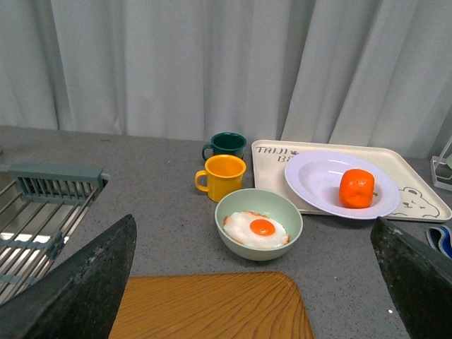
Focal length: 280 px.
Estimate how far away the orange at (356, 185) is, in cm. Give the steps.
Actual size ≈ 7.5 cm
Edges: (356, 169), (356, 207)
Size in the image = 207 - 169 = 38 px
Distance = focal length · actual size / size in the image = 280 · 7.5 / 38 = 55.3 cm
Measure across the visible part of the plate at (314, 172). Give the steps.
Actual size ≈ 22.7 cm
Edges: (285, 166), (398, 204)
Size in the image = √((398 - 285)² + (204 - 166)²) = 119 px
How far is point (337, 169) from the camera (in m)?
0.656
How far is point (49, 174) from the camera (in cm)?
59.4
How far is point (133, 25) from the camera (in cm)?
60.2
